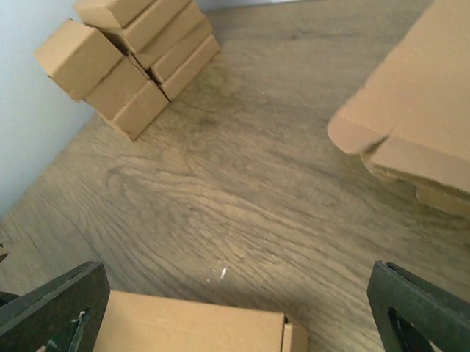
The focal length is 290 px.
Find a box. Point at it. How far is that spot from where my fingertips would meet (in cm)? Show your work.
Where the fingertips would meet: at (238, 279), depth ≈ 9.5 cm
Box: at (77, 55), depth ≈ 38.7 cm
Ahead = object depth - fingertip depth = 38.7 - 9.5 = 29.2 cm
Right of the fingertips ≈ -21.5 cm
Down from the fingertips ≈ -19.9 cm
Straight-line distance = √(ahead² + right² + down²) = √(29.2² + (-21.5)² + (-19.9)²) = 41.4 cm
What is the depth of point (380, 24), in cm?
37.4
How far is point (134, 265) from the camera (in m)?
0.343
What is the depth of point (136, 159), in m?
0.461
